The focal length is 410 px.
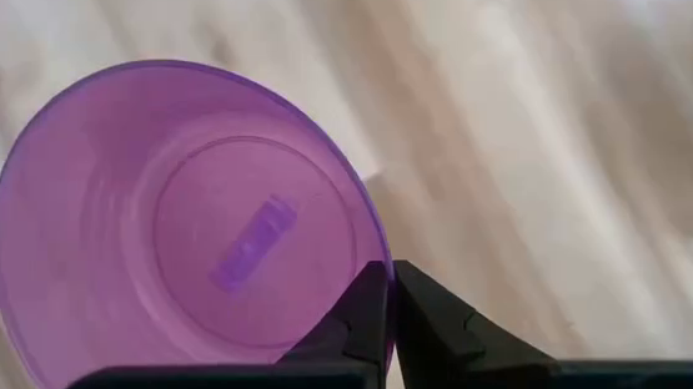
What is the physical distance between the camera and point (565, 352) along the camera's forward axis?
22.1cm

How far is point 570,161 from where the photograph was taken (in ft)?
0.743

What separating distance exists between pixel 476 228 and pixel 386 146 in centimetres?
6.7

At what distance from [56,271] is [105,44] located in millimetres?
152

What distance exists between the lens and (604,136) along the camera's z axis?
0.747 feet

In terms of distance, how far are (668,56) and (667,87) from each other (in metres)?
0.018

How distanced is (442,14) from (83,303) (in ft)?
0.718

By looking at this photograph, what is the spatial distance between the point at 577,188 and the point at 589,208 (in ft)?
0.043

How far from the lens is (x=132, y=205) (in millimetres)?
136

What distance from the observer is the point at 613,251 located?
0.224 m

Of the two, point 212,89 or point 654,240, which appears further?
point 654,240

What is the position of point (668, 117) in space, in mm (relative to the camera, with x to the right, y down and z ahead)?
(183, -44, 229)

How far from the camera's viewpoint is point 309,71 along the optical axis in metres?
0.228

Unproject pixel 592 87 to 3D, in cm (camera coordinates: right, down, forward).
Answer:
(13.9, -6.0, 22.9)

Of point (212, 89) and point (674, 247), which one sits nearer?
point (212, 89)

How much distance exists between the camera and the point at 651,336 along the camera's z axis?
22.2 cm

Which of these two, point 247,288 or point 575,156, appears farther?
point 575,156

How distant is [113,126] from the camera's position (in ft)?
0.411

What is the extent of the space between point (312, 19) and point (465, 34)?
0.280 feet

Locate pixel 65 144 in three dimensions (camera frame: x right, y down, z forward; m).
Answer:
(-0.084, -0.015, 0.123)

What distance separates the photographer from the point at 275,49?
229 mm
